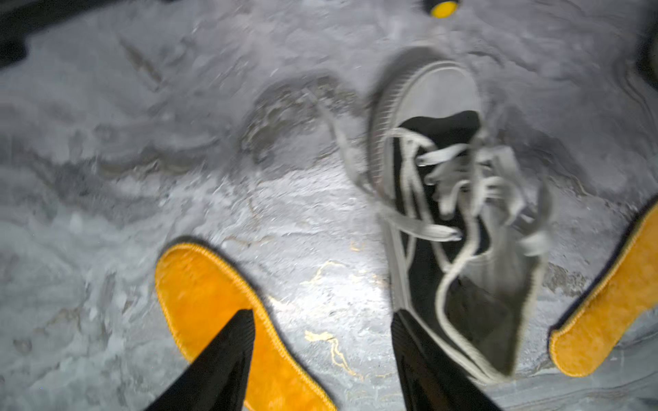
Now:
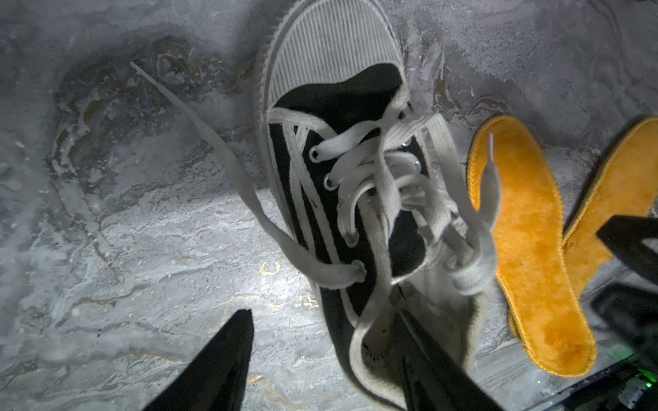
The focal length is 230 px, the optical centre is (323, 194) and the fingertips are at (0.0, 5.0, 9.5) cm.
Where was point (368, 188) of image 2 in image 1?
[464, 183]
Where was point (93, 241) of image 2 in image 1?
[249, 197]
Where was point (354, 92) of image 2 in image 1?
[450, 125]
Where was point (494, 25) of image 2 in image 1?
[546, 97]
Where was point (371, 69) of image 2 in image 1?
[463, 113]
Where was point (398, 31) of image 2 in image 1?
[479, 92]
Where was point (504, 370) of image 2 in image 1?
[542, 399]
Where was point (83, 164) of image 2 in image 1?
[258, 145]
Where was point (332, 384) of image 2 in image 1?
[386, 362]
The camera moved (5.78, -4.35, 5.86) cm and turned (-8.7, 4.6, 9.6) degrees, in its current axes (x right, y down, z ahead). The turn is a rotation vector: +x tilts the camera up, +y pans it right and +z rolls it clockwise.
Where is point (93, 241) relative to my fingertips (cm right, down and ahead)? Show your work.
Same point in image 1: (249, 197)
Lens distortion: small
Corrected for the turn = (249, 197) rotated by (8.7, -4.6, -9.6) degrees = (226, 176)
Disparity in x = 226 − 93 = 133 px
Pixels from centre = 226 − 323 = -97 px
Depth = (focal length × move right − pixels from centre × move ahead) ÷ disparity = (230 × 5.78 − (-97) × 5.86) ÷ 133 = (1329.4 − (-568.42)) ÷ 133 = 1897.82 ÷ 133 = 14.3 cm
Right of the camera = (x − centre x) × depth ÷ focal length = (93 − 323) × 14.3 ÷ 230 = -14.3 cm
Down from the camera = (y − centre y) × depth ÷ focal length = (241 − 194) × 14.3 ÷ 230 = 2.9 cm
Offset = (right, down, depth) − fingertips = (-14.3, 2.9, 14.3) − (0.0, 5.0, 9.5) = (-14.3, -2.1, 4.8) cm
Between the fingers? no
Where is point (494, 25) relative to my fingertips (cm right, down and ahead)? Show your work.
Same point in image 1: (546, 97)
Lens distortion: small
Corrected for the turn = (546, 97) rotated by (8.7, -4.6, -9.6) degrees = (508, 25)
Disparity in x = 508 − 494 = 14 px
Pixels from centre = 508 − 323 = 185 px
Depth = (focal length × move right − pixels from centre × move ahead) ÷ disparity = (230 × 5.78 − 185 × 5.86) ÷ 14 = (1329.4 − 1084.1) ÷ 14 = 245.3 ÷ 14 = 17.5 cm
Right of the camera ≈ 13.1 cm
Down from the camera ≈ -12.0 cm
Offset = (right, down, depth) − fingertips = (13.1, -12.0, 17.5) − (0.0, 5.0, 9.5) = (13.1, -17.0, 8.0) cm
Between the fingers? no
